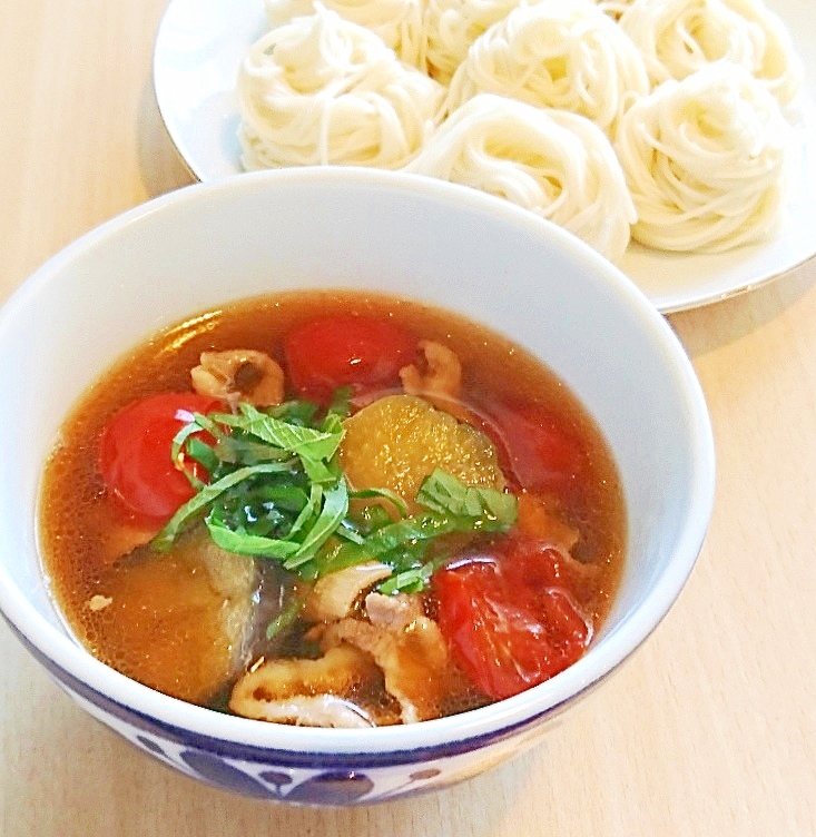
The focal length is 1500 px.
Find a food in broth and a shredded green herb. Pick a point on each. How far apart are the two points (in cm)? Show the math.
Food in broth: pixel (334, 514), depth ~ 27.1 cm
Shredded green herb: pixel (313, 498), depth ~ 27.3 cm
Gap in the image plane ~ 0.5 cm
Depth gap = 27.3 - 27.1 = 0.2 cm
Total distance = sqrt(gap in the image plane**2 + depth gap**2) = sqrt(0.5**2 + 0.2**2) = 0.5 cm
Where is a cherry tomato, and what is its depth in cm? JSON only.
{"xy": [510, 618], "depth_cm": 26.6}
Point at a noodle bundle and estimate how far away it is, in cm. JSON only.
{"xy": [537, 167], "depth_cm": 39.5}
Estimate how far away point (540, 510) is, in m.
0.287
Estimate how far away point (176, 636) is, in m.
0.263
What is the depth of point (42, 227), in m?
0.376
